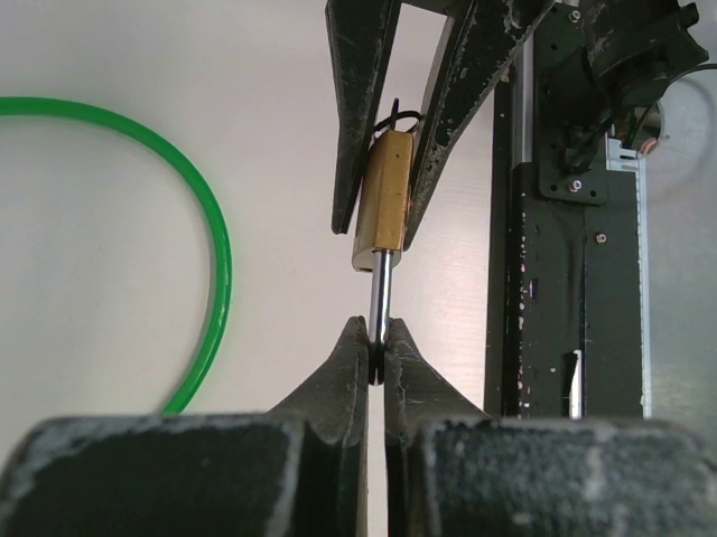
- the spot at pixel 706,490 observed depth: 0.030 m.
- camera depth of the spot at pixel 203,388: 0.362 m.
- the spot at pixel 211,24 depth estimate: 0.407 m.
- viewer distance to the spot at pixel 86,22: 0.390 m.
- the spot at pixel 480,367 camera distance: 0.398 m.
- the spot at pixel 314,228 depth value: 0.394 m.
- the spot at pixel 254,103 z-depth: 0.402 m.
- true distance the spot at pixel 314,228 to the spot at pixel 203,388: 0.148 m.
